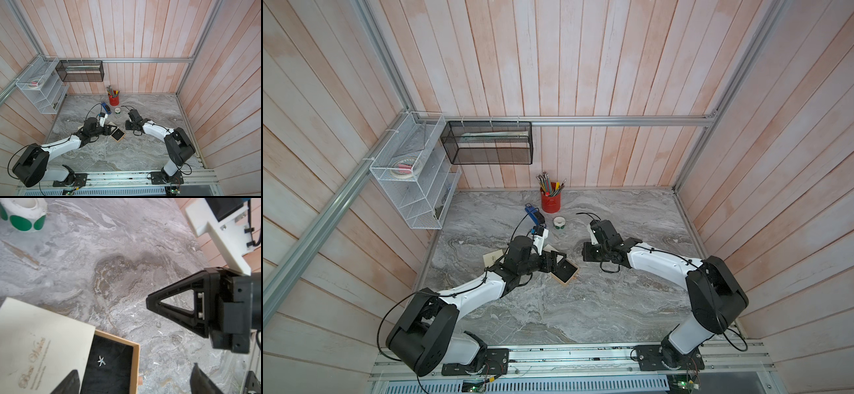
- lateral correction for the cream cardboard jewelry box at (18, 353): 10.1 cm to the left
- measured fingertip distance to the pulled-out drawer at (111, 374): 11.7 cm
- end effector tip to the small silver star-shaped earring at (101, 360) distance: 11.4 cm
